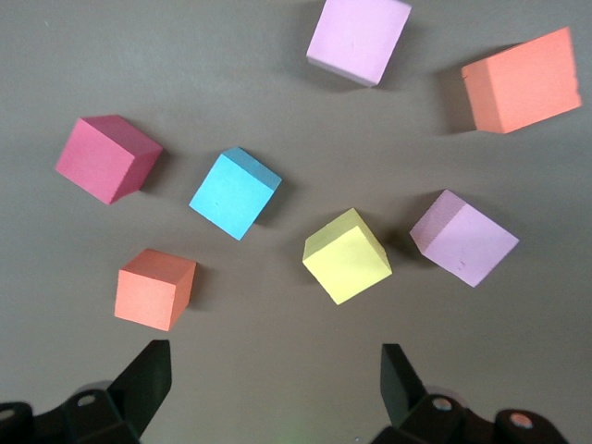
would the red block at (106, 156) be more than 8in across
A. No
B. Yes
A
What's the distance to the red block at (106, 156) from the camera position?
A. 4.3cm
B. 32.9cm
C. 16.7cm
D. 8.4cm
B
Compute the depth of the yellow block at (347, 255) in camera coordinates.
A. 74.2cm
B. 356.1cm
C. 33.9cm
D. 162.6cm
C
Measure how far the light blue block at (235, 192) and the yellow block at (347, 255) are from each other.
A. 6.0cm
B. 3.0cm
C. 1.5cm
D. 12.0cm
D
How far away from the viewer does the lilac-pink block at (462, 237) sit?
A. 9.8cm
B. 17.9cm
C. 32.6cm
C
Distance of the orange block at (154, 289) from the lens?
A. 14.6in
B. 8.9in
A
